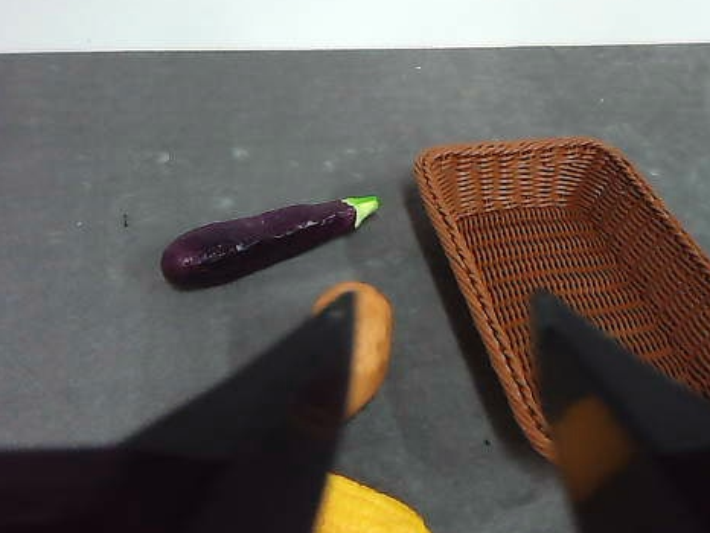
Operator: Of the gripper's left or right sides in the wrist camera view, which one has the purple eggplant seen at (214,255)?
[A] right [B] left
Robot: B
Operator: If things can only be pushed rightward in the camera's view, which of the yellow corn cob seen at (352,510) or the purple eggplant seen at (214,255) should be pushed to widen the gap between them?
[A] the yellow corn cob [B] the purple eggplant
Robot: A
